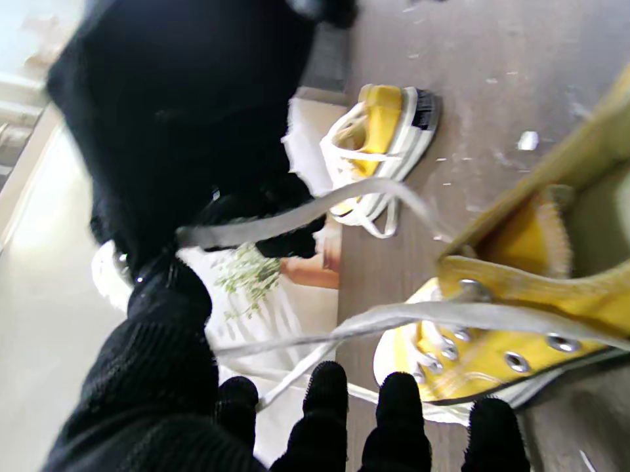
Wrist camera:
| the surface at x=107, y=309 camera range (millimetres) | 513 |
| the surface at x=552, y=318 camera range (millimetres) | 103 |
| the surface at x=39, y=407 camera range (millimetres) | 447 |
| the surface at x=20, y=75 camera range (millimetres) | 619 |
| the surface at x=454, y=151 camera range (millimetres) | 277 |
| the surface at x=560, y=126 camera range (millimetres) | 176 |
